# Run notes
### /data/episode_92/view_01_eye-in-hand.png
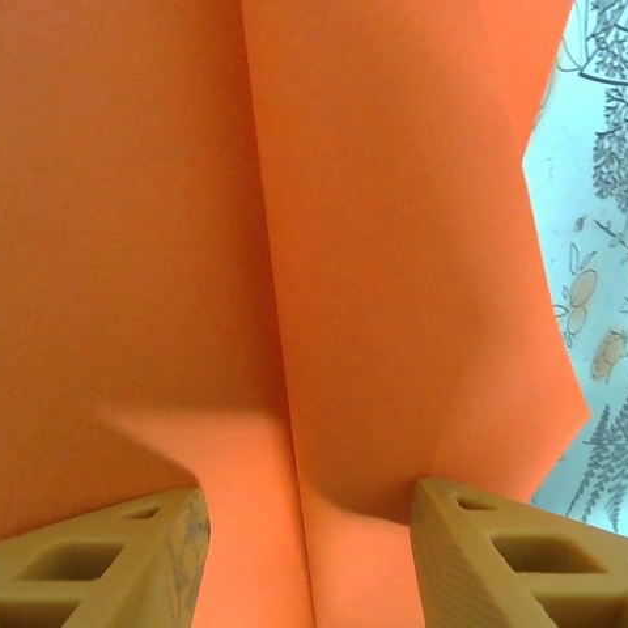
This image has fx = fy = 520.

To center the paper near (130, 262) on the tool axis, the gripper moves 1.0 in left and 1.9 in up.
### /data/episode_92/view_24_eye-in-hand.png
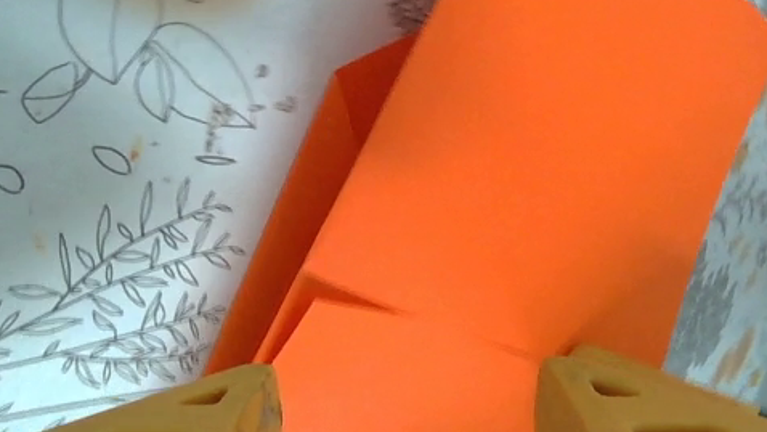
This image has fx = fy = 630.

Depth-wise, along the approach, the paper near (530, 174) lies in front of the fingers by 1.9 in.
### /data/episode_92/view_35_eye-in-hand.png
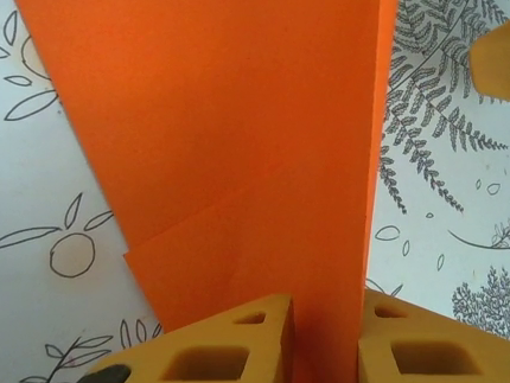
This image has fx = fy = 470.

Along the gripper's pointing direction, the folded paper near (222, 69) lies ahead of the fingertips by 1.6 in.
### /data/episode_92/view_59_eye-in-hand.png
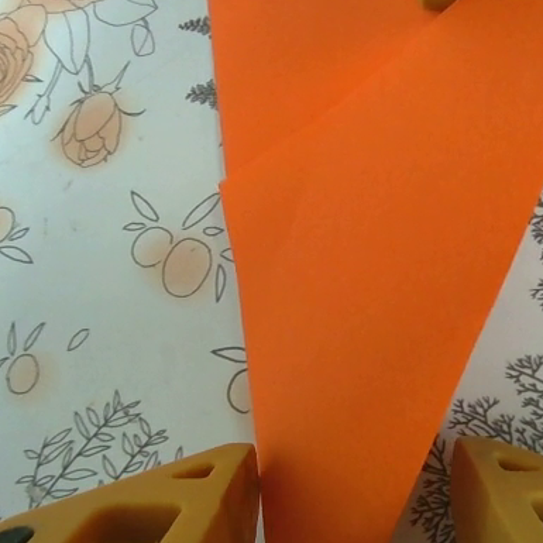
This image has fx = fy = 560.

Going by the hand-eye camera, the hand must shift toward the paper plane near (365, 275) up.
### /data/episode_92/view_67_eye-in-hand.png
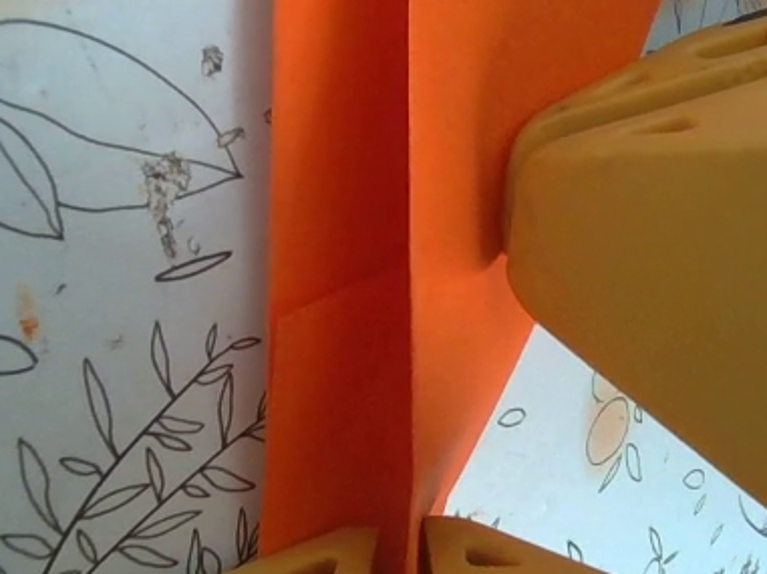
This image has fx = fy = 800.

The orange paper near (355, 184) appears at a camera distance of 3.2 in.
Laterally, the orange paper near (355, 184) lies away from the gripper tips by 0.2 in left.
